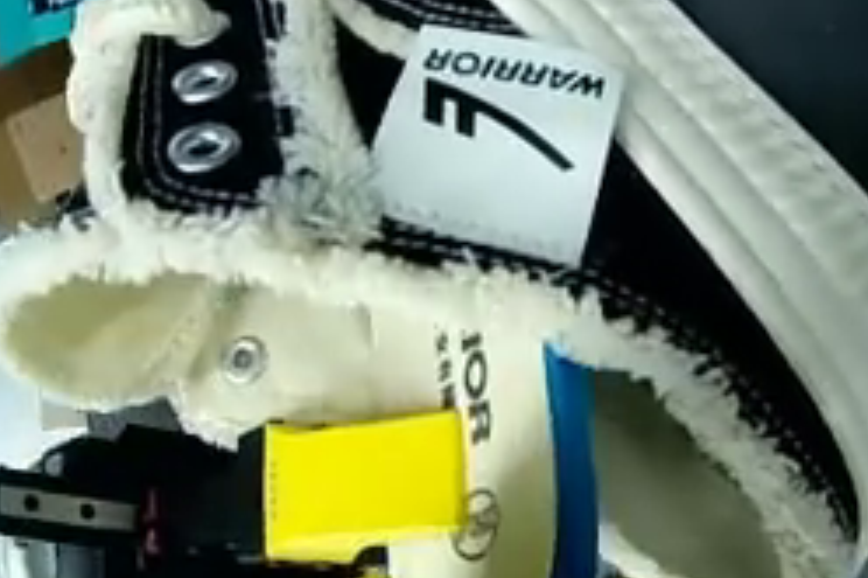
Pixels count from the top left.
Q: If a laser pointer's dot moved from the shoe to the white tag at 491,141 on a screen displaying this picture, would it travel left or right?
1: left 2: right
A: 2
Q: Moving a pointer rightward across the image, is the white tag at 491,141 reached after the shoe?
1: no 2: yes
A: 2
